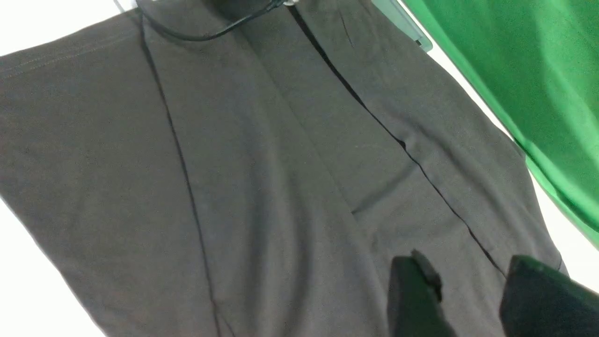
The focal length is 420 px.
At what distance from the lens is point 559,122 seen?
1.827 feet

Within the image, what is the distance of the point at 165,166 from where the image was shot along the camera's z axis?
1.288ft

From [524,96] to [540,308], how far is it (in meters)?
0.550

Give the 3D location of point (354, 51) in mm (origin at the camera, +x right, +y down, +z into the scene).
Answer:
(57, -155, 529)

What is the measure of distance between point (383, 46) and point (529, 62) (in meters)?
0.187

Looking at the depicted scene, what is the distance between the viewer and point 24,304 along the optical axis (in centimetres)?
31.4

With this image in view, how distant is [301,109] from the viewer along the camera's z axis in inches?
17.72

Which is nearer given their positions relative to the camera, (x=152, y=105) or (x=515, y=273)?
(x=515, y=273)

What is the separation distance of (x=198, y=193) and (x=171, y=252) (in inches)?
2.32

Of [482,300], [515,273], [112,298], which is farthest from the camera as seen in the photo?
[482,300]

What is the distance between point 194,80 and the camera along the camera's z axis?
0.438 m

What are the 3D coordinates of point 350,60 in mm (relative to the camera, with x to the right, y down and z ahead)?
(51, -141, 516)

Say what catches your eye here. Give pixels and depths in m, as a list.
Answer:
- shirt (261,178): 0.416 m

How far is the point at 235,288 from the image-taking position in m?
0.370

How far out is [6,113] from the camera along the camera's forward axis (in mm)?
363

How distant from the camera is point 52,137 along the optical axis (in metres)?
0.367

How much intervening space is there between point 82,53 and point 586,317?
447 mm

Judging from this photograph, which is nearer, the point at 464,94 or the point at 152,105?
the point at 152,105
